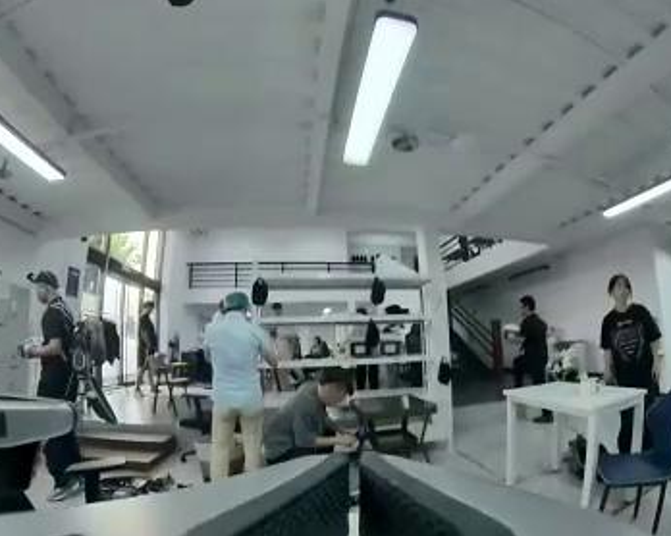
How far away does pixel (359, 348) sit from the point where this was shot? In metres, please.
2.89 meters
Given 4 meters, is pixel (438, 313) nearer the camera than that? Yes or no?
yes
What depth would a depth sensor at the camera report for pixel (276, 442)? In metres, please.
1.75 meters
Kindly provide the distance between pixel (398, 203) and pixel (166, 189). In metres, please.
2.73 meters
